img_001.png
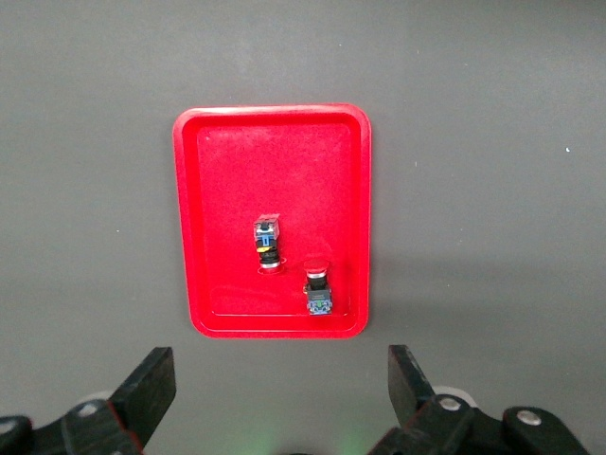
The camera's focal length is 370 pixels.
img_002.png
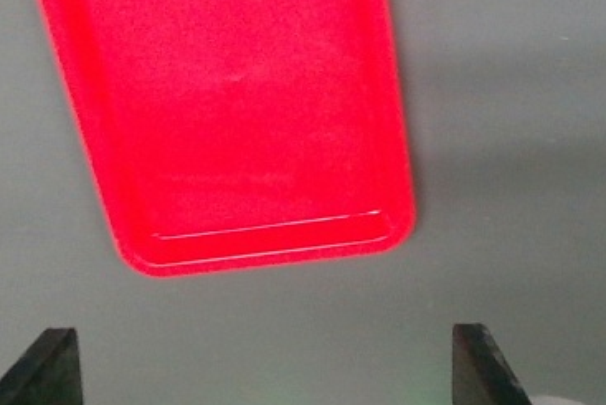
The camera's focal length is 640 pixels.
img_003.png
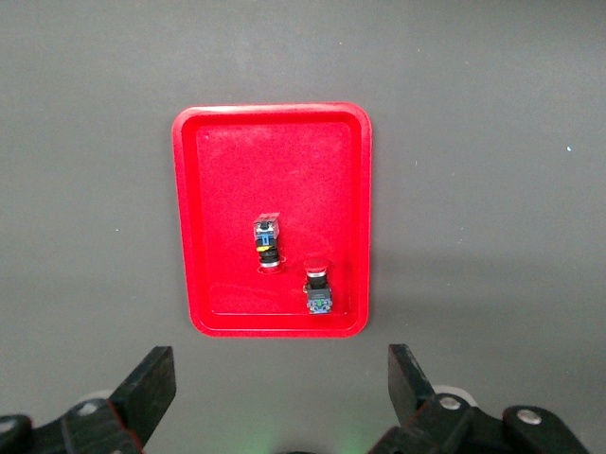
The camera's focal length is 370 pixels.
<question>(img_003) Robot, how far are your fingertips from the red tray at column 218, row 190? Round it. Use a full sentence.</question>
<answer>The gap between the jaw tips and the red tray at column 218, row 190 is about 40 centimeters.</answer>
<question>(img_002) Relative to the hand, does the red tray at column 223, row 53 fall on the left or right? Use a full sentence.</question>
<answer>Horizontally, the red tray at column 223, row 53 is offset from the gripper to the left.</answer>
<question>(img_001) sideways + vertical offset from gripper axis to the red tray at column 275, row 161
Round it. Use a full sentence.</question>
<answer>To center the red tray at column 275, row 161 on the tool axis, the gripper moves 3 centimeters left and 13 centimeters up.</answer>
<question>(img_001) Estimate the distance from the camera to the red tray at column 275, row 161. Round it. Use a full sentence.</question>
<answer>The depth at the red tray at column 275, row 161 is 52 centimeters.</answer>
